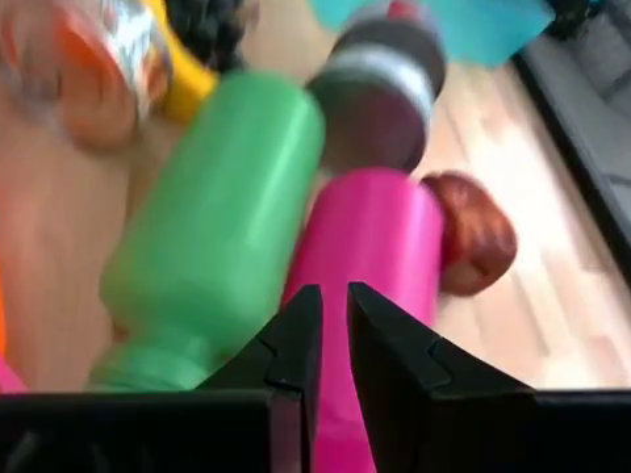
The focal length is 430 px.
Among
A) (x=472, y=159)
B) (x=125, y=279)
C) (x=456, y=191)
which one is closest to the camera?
(x=125, y=279)

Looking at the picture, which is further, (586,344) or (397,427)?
(586,344)

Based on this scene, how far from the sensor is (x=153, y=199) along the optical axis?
0.172 metres

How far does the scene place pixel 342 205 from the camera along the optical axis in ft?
0.684

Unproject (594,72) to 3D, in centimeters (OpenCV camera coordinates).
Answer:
(194.4, -113.9, 301.2)

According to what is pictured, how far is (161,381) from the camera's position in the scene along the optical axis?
136 mm

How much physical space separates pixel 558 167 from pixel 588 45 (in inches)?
137.63

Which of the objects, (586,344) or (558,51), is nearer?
(586,344)

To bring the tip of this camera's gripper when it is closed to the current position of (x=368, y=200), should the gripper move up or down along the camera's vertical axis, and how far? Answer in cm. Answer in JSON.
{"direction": "up", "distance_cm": 3.6}

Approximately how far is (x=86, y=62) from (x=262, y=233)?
11.5 cm

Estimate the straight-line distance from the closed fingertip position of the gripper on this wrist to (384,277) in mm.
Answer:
75

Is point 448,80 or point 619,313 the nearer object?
point 619,313

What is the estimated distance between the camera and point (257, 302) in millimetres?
162

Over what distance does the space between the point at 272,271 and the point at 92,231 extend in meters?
0.104

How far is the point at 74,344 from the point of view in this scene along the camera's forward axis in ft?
0.602

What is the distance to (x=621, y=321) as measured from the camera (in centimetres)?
34.7

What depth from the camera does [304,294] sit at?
0.315 ft

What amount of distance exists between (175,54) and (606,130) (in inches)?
120.01

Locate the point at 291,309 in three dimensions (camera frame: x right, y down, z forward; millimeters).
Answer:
(-5, 15, 88)

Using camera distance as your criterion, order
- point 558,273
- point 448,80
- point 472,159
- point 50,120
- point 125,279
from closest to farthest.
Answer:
point 125,279 → point 50,120 → point 558,273 → point 472,159 → point 448,80

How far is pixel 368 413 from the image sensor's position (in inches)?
3.47

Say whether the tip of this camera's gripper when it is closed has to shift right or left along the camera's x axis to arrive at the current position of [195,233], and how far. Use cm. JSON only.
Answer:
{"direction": "left", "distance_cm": 5.2}

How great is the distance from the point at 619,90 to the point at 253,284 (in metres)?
3.540

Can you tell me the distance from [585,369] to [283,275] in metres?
0.250

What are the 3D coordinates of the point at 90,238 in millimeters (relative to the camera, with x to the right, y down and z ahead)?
(-112, 1, 209)

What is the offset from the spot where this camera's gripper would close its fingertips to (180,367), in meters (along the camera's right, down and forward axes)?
(-0.053, 0.025, 0.032)

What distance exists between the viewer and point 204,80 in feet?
0.826
